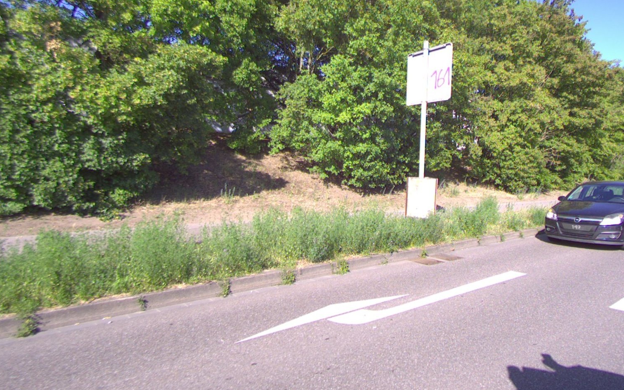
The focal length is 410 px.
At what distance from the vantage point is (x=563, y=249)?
832 centimetres

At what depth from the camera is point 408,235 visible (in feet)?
25.3

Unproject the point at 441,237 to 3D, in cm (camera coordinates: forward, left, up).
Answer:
(822, -266, -82)

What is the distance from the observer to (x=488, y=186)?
20.1 metres

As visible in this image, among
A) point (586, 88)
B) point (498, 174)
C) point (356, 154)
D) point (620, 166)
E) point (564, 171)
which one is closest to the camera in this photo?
point (356, 154)

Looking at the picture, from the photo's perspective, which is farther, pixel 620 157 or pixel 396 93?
pixel 620 157

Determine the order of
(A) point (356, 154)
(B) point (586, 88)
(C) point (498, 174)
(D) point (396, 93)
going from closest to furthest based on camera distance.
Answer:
(D) point (396, 93) → (A) point (356, 154) → (C) point (498, 174) → (B) point (586, 88)

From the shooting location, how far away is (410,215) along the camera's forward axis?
8139mm

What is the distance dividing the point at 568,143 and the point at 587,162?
15.8ft

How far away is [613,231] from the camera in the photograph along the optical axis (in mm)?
8285

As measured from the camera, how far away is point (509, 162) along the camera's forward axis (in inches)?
753

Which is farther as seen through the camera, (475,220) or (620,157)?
(620,157)

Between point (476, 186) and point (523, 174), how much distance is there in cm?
285

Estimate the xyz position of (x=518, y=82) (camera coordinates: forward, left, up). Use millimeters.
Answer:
(20056, -10566, 5464)

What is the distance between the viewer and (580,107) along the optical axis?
22.0 metres

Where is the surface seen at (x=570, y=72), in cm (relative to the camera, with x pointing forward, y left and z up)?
(2190, -1452, 653)

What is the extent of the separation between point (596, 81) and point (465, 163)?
999cm

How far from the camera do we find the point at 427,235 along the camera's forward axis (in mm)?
8009

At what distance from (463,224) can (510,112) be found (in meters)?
12.1

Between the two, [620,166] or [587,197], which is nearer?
[587,197]

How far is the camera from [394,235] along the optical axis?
24.0 feet

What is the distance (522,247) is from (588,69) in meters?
17.3

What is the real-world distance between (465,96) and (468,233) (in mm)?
9796
